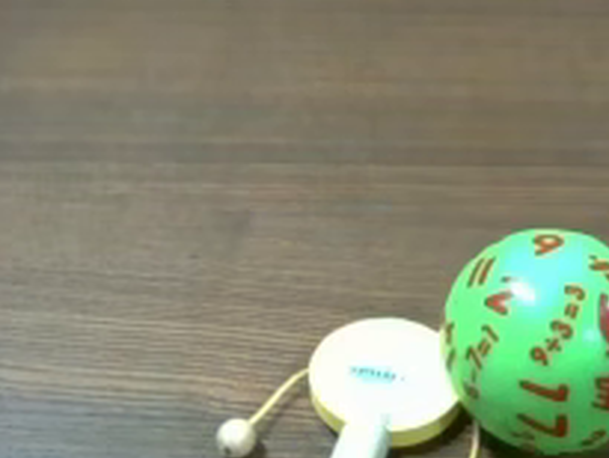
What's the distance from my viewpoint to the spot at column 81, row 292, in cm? I'd say 36.8 centimetres.
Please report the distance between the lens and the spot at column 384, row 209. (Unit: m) It's about 0.398 metres away.
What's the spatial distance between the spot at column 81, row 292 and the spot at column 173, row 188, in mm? About 68 millimetres apart.
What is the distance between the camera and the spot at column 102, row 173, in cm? The depth is 42.5 centimetres.
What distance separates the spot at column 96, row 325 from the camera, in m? Somewhere near 0.355 metres.
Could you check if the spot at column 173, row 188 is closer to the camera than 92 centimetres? Yes
